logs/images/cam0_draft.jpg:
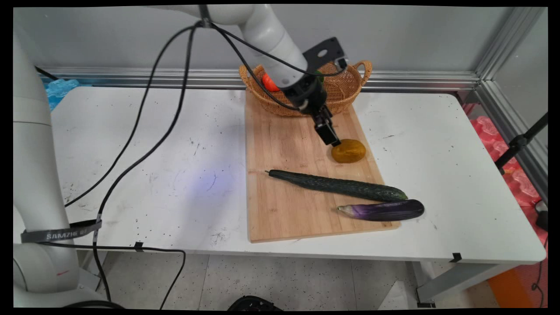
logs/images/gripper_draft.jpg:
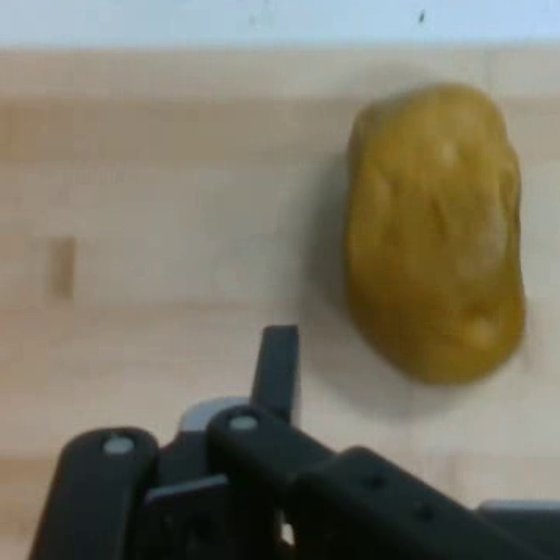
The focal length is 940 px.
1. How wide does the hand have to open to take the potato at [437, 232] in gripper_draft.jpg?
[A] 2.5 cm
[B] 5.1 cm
[B] 5.1 cm
